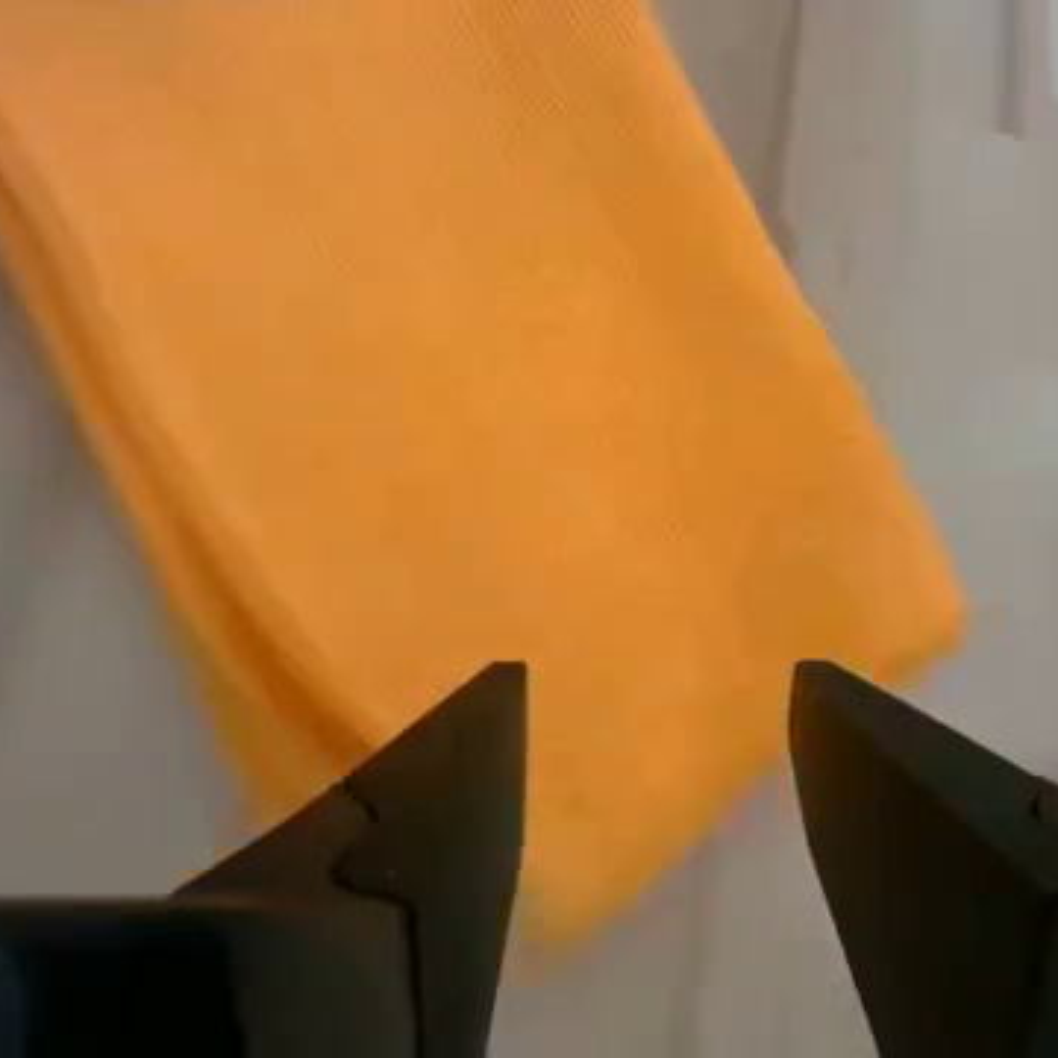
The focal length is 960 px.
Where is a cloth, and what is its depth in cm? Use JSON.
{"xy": [448, 383], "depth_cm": 17.5}
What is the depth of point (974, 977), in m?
0.069
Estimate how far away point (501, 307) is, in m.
0.183
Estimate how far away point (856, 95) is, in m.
0.270
